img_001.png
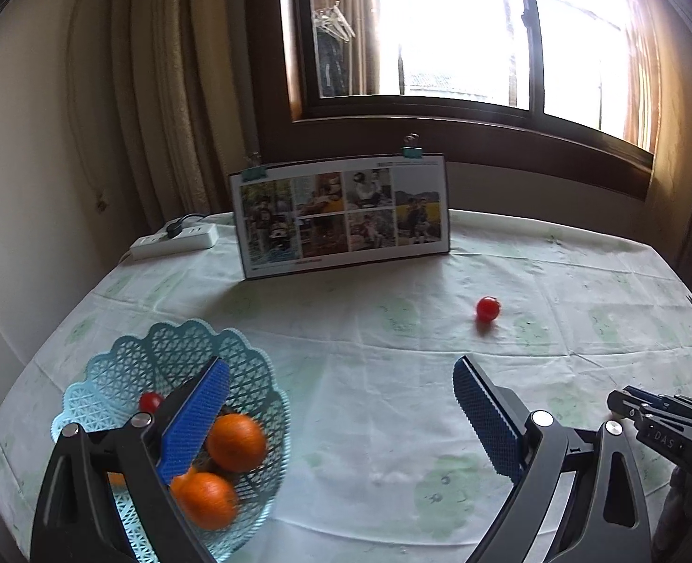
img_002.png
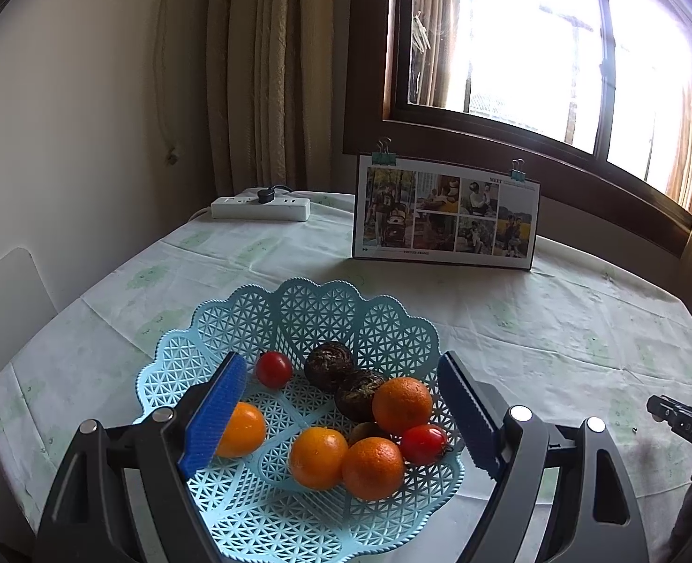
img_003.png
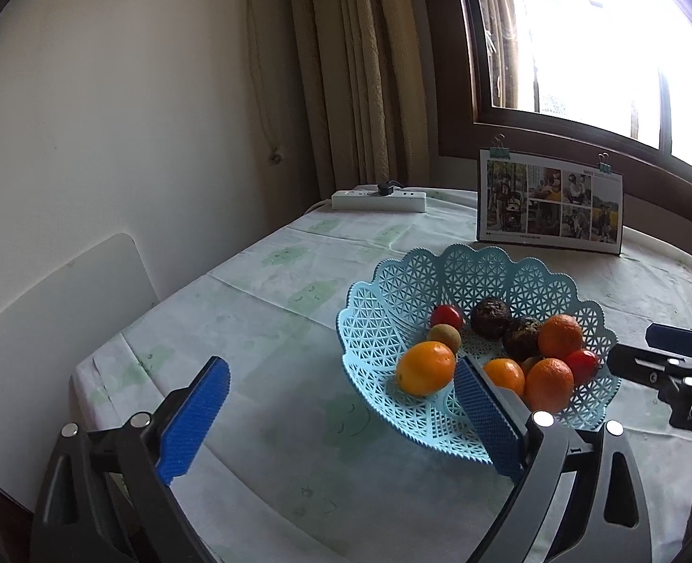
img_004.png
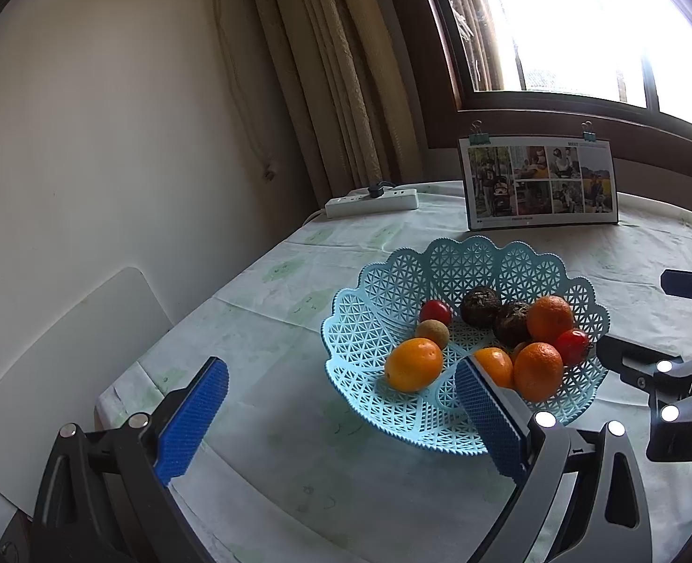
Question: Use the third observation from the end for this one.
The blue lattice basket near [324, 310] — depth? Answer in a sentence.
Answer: The camera is 24.9 centimetres from the blue lattice basket near [324, 310].

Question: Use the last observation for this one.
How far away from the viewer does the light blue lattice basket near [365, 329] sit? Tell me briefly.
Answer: Approximately 24.1 centimetres.

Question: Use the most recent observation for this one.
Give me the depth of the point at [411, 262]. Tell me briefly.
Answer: Roughly 27.8 centimetres from the viewpoint.

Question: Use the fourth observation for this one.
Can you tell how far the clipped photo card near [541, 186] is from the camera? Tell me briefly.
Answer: Roughly 35.2 centimetres from the viewpoint.

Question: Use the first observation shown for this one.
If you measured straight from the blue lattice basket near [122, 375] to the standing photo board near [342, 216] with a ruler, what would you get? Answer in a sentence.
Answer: It comes to 31.8 centimetres.

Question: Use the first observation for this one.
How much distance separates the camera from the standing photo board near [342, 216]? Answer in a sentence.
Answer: I'd say 37.1 centimetres.

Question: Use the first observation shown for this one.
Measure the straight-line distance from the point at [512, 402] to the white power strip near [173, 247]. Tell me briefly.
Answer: Best guess: 53.8 centimetres.

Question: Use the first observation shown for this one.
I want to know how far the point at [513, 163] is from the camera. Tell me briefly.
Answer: Roughly 64.0 centimetres.

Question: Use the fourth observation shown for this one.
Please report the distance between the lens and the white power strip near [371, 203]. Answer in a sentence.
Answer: The depth is 54.6 centimetres.

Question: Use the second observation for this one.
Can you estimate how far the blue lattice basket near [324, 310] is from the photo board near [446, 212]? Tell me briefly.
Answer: About 23.9 centimetres.

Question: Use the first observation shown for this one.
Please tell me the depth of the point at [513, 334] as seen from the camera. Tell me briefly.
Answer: Approximately 26.8 centimetres.

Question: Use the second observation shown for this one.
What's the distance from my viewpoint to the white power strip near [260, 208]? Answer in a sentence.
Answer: Its depth is about 48.5 centimetres.

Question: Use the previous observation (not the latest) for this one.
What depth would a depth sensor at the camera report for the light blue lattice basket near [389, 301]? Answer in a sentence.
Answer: It's 25.0 centimetres away.

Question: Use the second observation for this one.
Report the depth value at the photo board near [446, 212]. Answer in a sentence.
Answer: The camera is 37.9 centimetres from the photo board near [446, 212].

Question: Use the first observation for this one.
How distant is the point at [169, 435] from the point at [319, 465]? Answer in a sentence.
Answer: They're about 15.1 centimetres apart.

